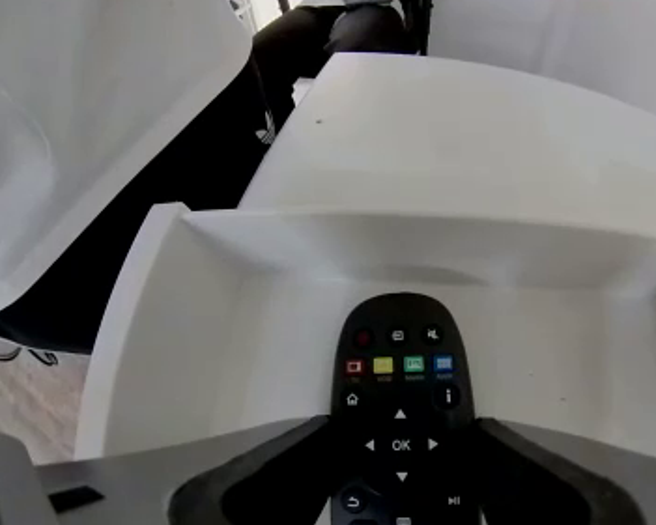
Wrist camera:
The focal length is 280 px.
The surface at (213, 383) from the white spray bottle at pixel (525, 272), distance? This image doesn't seem to have a white spray bottle in it.
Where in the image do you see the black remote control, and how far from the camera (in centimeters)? (402, 462), 8.1 centimeters
